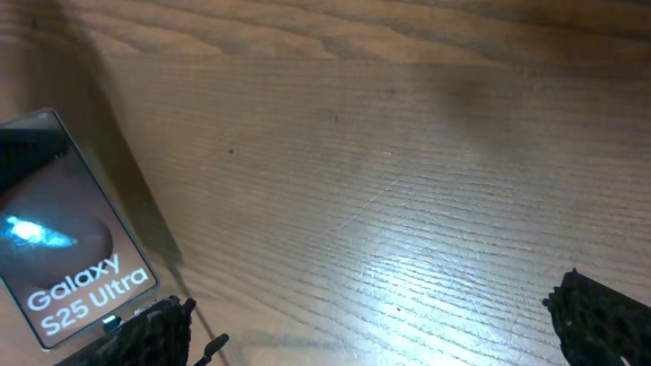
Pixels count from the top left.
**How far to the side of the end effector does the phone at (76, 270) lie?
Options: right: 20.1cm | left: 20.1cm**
left: 20.1cm

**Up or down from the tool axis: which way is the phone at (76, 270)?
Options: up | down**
down

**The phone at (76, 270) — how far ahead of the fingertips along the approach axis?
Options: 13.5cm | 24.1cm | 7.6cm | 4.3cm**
13.5cm

